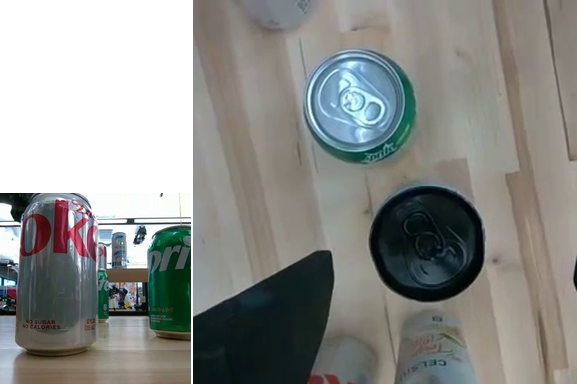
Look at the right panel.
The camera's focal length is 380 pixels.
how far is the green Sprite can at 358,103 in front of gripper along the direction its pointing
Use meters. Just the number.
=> 0.115
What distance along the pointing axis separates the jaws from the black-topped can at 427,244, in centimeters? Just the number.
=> 6.3
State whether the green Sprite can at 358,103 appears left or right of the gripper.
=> left
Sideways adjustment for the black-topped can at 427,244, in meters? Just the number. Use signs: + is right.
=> -0.011
